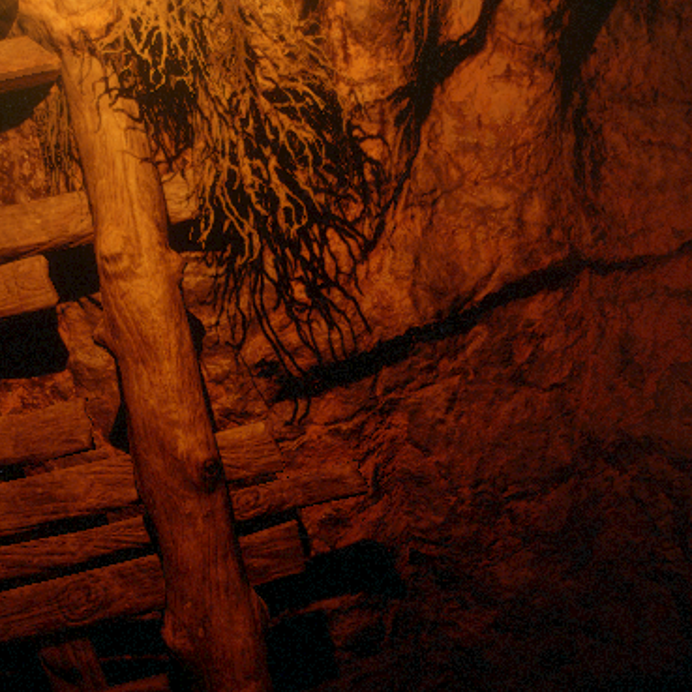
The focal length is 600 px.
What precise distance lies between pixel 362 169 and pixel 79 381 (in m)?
1.88

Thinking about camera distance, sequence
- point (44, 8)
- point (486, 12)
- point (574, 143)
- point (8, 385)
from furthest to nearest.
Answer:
point (574, 143) → point (486, 12) → point (8, 385) → point (44, 8)

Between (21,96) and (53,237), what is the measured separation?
0.80 meters

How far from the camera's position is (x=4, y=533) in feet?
8.18

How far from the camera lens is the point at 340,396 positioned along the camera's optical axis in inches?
130

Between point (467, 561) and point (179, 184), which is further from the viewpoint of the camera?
point (467, 561)

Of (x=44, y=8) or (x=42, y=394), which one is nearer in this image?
(x=44, y=8)

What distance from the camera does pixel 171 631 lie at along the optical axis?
2.33 metres

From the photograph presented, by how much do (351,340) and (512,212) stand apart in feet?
3.73

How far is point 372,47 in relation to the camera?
3033 millimetres

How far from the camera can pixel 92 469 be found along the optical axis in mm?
2613

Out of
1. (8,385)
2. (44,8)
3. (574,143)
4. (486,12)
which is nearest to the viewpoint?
(44,8)

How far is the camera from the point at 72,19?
2600mm

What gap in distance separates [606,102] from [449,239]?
4.05 feet

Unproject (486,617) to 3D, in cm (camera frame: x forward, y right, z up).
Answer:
(356, 80, -161)

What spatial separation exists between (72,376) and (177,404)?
105cm

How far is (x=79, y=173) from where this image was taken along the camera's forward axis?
10.0 feet

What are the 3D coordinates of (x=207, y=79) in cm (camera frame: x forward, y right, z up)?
(242, -56, 104)

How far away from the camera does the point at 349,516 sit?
333 cm

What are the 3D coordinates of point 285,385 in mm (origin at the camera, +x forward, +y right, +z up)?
(3302, -346, -228)

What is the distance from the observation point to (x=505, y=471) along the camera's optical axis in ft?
11.8

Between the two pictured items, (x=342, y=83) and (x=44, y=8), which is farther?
(x=342, y=83)

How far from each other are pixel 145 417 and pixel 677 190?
3.34 metres
